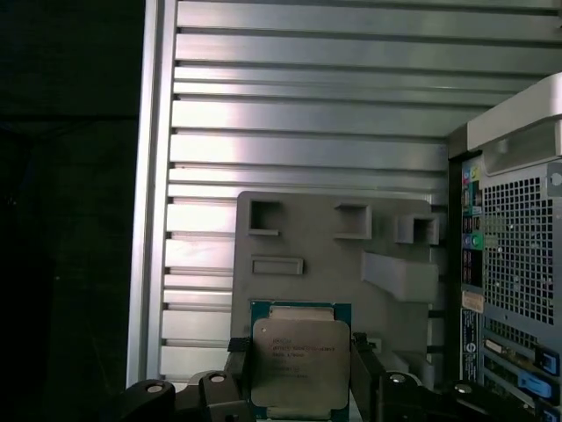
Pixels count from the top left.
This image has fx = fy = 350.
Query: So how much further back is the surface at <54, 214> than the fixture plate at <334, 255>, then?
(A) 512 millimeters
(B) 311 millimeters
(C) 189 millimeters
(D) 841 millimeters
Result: D
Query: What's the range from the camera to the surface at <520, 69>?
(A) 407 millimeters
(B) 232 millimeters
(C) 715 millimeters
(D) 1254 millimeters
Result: A
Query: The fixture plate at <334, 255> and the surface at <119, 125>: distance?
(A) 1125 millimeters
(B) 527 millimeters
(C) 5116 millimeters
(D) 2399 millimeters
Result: A
